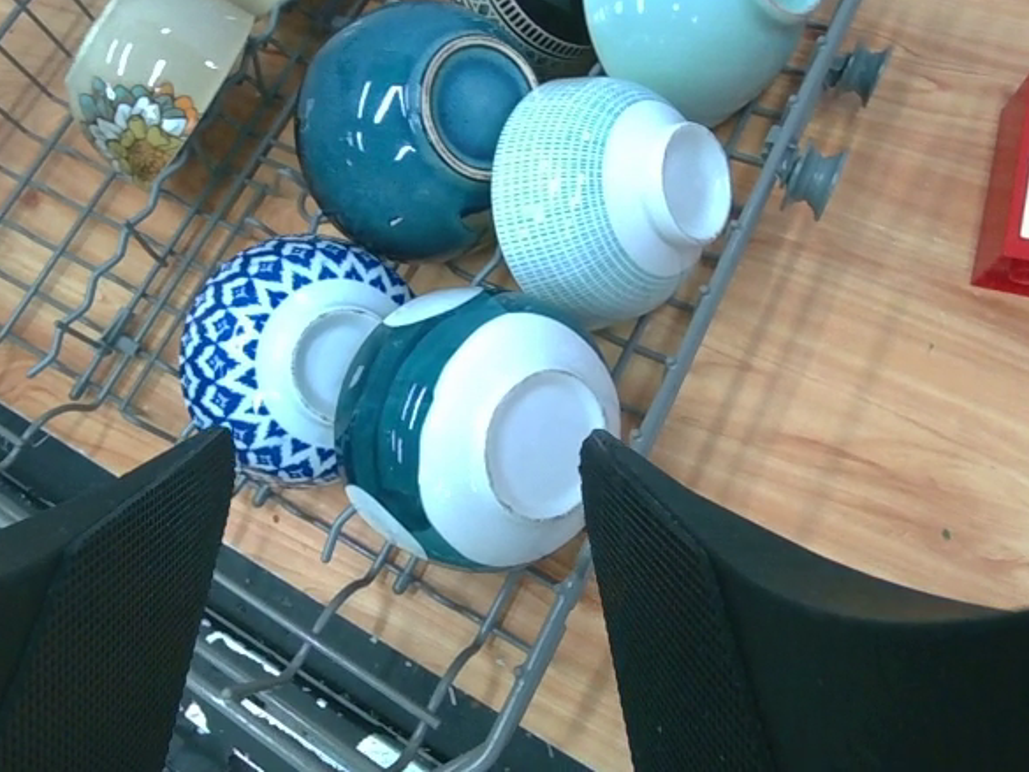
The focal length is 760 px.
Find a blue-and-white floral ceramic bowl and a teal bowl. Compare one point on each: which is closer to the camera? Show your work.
Blue-and-white floral ceramic bowl: at (294, 301), depth ≈ 30.1 cm
Teal bowl: at (475, 398), depth ≈ 25.7 cm
Compare the depths: 25.7 < 30.1
Closer to the camera: teal bowl
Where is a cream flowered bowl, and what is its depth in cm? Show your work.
Pixel: (159, 55)
Edge pixels: (90, 32), (207, 107)
Apparent size = √((207 − 90)² + (107 − 32)²) = 139 px
Real size ≈ 6.6 cm
Distance = focal length × real size / apparent size = 760 × 6.6 / 139 = 36.1 cm
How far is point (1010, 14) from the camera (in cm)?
37.8
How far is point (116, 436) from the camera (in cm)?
41.1
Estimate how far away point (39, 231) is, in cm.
47.3
